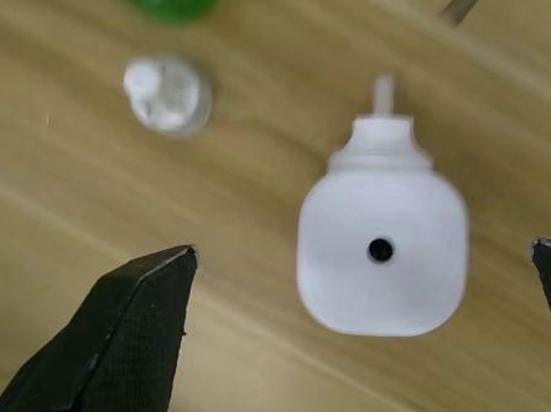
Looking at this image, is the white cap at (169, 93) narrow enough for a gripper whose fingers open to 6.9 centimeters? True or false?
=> true
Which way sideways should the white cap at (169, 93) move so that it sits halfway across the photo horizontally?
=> right
